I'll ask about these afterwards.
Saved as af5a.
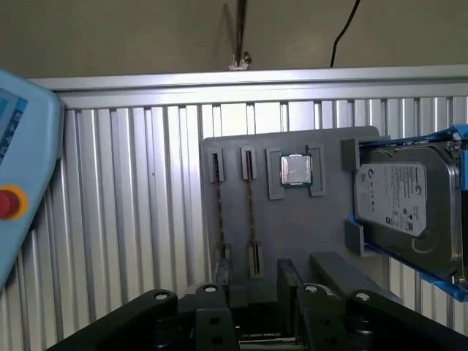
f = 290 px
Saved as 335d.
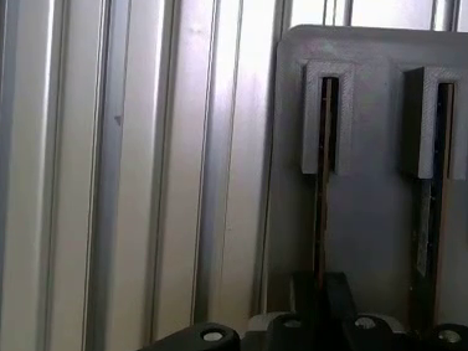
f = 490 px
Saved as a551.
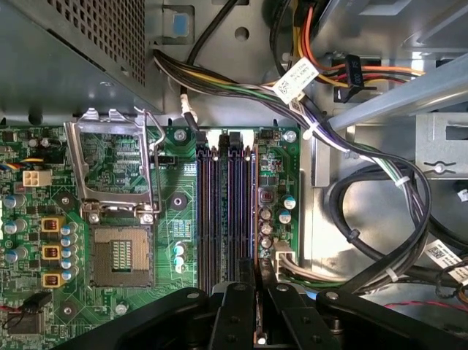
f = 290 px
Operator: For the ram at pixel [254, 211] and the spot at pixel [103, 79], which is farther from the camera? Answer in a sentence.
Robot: Between the ram at pixel [254, 211] and the spot at pixel [103, 79], the more distant from the lens is the ram at pixel [254, 211].
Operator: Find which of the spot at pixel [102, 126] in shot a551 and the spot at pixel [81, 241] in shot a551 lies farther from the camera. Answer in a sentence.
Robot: Of the spot at pixel [102, 126] in shot a551 and the spot at pixel [81, 241] in shot a551, the one farther from the camera is the spot at pixel [81, 241] in shot a551.
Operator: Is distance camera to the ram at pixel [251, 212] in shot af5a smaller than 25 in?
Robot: yes
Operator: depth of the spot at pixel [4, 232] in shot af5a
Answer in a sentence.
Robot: The photo places the spot at pixel [4, 232] in shot af5a at a depth of 11.8 in.
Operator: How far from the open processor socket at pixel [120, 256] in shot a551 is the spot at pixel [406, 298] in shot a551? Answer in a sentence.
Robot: From the spot at pixel [406, 298] in shot a551 to the open processor socket at pixel [120, 256] in shot a551 it is 8.0 in.
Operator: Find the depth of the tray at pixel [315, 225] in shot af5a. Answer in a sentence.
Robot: The camera depth at the tray at pixel [315, 225] in shot af5a is 13.1 in.
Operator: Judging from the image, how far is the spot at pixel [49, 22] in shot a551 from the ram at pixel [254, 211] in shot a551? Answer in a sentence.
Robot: The actual distance between the spot at pixel [49, 22] in shot a551 and the ram at pixel [254, 211] in shot a551 is close to 5.4 in.
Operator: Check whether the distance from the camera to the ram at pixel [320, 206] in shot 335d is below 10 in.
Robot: yes
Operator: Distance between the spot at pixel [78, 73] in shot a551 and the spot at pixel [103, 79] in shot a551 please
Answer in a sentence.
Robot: A string stretched from the spot at pixel [78, 73] in shot a551 to the spot at pixel [103, 79] in shot a551 would measure 0.4 in.
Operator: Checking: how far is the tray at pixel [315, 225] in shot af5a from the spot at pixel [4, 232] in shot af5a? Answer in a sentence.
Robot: The 3D distance between the tray at pixel [315, 225] in shot af5a and the spot at pixel [4, 232] in shot af5a comes to 13.3 in.
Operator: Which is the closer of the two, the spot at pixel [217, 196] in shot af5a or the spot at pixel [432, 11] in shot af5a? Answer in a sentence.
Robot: When the spot at pixel [217, 196] in shot af5a and the spot at pixel [432, 11] in shot af5a are compared by distance to the camera, the closer is the spot at pixel [217, 196] in shot af5a.
